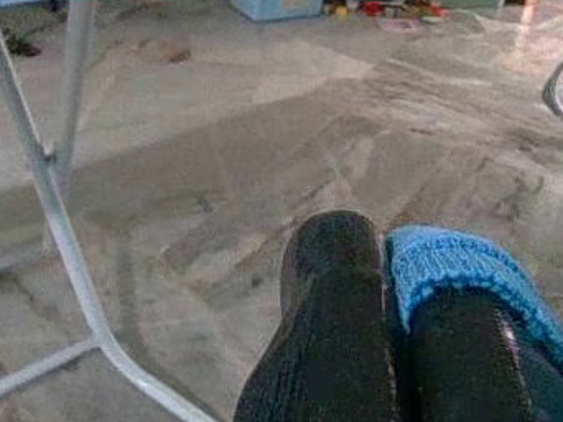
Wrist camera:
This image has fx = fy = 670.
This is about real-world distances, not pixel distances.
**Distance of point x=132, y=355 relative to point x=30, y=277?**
0.260 metres

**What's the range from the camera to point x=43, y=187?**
0.838 metres

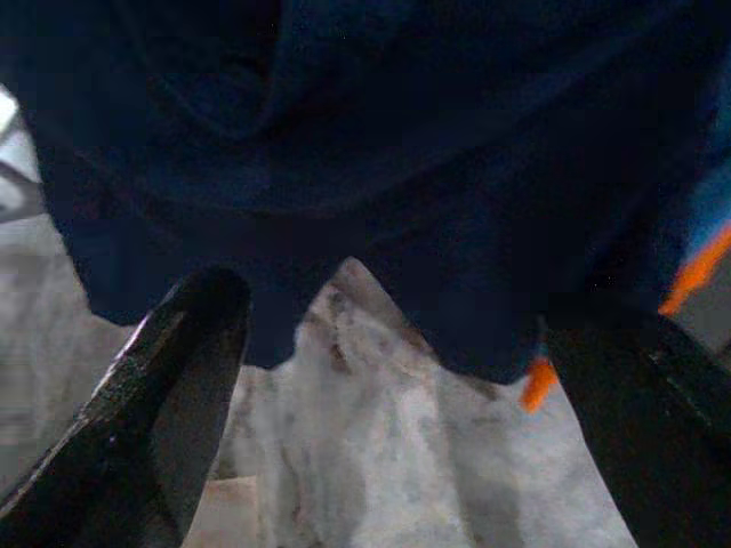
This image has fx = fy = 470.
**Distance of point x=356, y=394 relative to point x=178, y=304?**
0.734 metres

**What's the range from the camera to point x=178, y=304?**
0.077 metres

